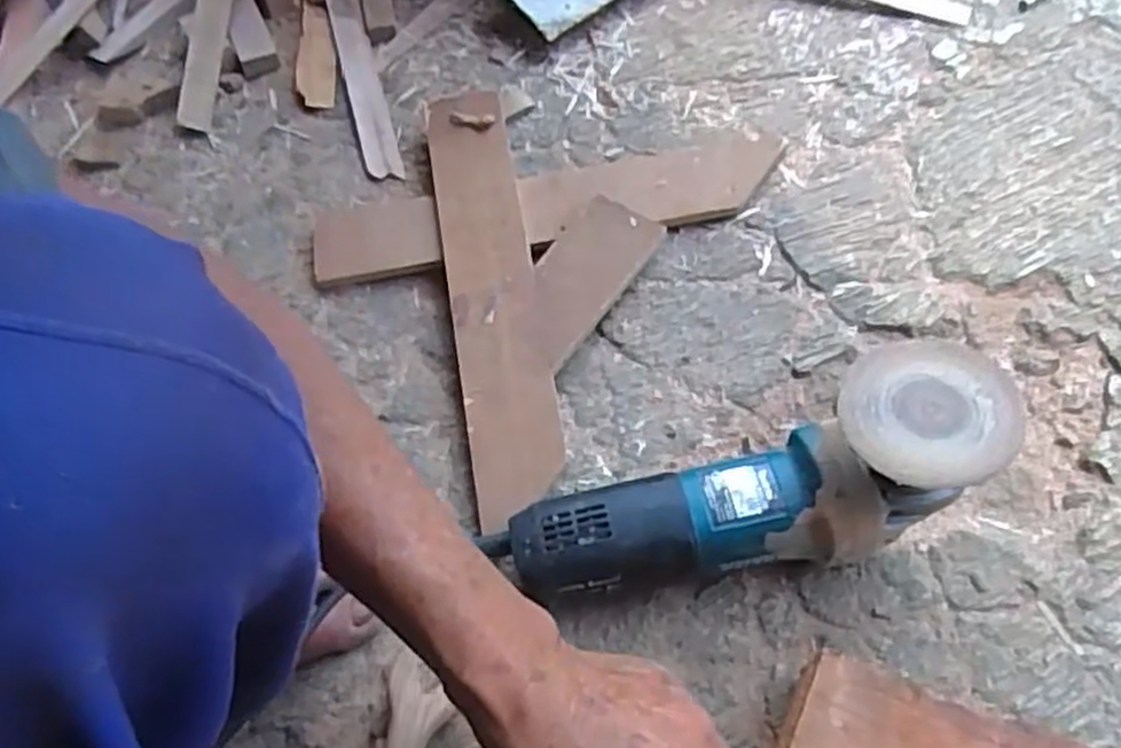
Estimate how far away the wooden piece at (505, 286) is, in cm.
62.6
